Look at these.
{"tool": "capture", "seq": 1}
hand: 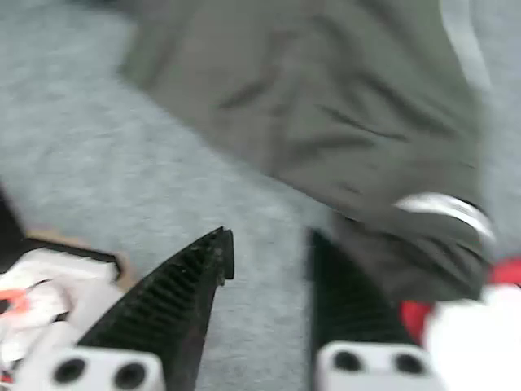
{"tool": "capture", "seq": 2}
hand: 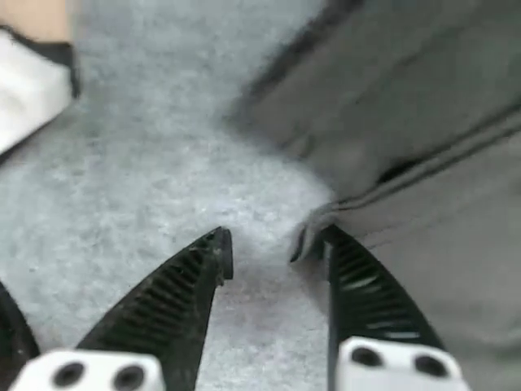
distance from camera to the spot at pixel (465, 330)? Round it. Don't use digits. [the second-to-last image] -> Twenty-five centimetres
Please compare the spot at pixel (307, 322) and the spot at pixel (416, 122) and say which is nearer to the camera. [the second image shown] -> The spot at pixel (416, 122)
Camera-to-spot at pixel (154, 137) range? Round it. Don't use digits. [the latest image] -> Ten centimetres
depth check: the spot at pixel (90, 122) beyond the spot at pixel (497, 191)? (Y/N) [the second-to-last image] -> N
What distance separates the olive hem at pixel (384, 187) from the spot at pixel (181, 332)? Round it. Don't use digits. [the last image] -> Six centimetres
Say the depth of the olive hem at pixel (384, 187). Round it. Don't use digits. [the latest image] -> Ten centimetres
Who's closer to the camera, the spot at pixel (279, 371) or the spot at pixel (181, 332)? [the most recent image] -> The spot at pixel (181, 332)
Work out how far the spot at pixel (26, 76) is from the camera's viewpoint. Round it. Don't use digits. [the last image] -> Nine centimetres
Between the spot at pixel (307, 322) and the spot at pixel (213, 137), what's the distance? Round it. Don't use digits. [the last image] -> Eight centimetres
